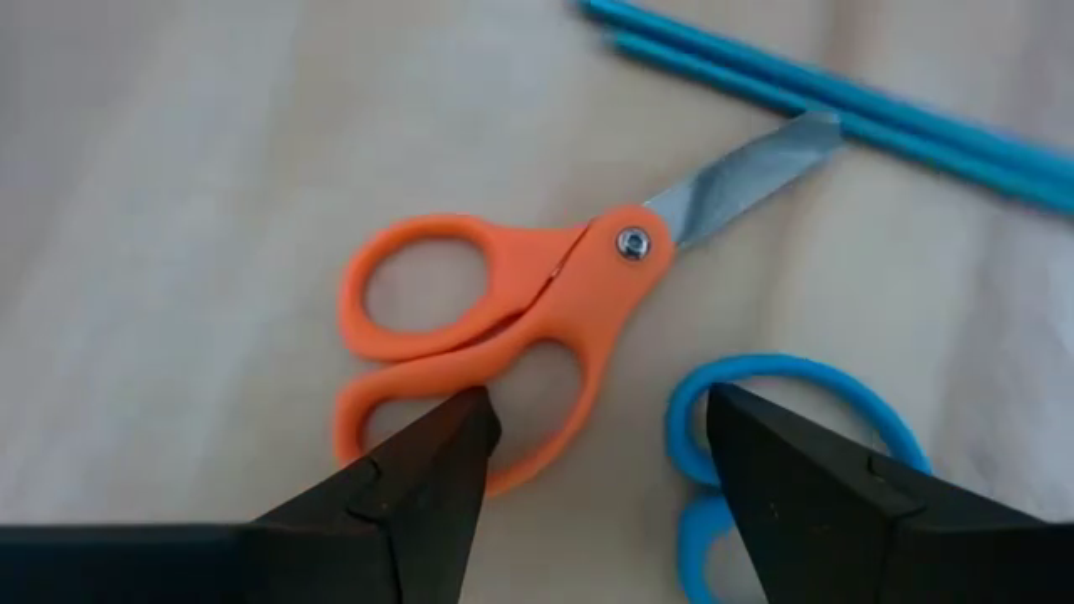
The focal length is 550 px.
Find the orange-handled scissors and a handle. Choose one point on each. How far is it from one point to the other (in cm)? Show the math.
Orange-handled scissors: at (573, 275), depth ≈ 9.9 cm
Handle: at (524, 252), depth ≈ 10.0 cm
Difference in the image plane ≈ 1.0 cm
Depth difference = 10.0 - 9.9 = 0.1 cm
Straight-line distance = √(difference in the image plane² + depth difference²) = √(1.0² + 0.1²) = 1.0 cm
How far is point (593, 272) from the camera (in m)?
0.10
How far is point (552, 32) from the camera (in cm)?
10.9
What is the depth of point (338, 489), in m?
0.07
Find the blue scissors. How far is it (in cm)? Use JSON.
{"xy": [707, 522], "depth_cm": 10.0}
